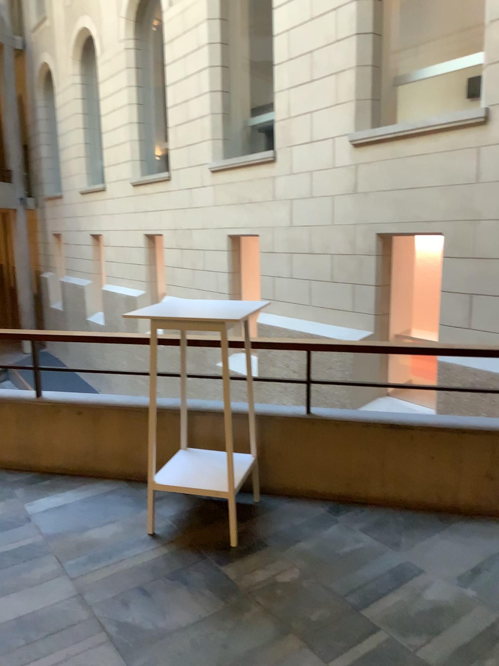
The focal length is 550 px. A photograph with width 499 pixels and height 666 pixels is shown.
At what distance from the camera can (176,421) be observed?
3.39 meters

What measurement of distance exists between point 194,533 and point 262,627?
75 centimetres

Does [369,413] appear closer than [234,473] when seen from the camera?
No

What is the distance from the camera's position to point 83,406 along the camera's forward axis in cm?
357

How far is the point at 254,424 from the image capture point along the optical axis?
3316 mm

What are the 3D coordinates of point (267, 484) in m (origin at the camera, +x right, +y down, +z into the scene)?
(0.12, 0.96, 3.34)

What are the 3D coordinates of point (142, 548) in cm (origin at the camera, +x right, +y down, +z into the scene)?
(-52, 111, 275)

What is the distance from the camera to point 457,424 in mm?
3062

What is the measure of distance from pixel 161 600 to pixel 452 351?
195 cm

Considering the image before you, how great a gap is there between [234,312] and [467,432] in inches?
57.3

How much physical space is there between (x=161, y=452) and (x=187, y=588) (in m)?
1.00

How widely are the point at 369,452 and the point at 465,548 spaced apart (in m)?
0.70

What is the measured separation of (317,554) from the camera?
269 cm

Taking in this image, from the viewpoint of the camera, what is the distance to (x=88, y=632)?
7.16 ft

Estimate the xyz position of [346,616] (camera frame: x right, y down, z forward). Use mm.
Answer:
(399, 1192, 2266)

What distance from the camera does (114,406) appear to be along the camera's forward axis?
3.53 m

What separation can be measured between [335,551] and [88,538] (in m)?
1.26

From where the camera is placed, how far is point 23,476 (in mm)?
3605

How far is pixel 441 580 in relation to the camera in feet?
8.13
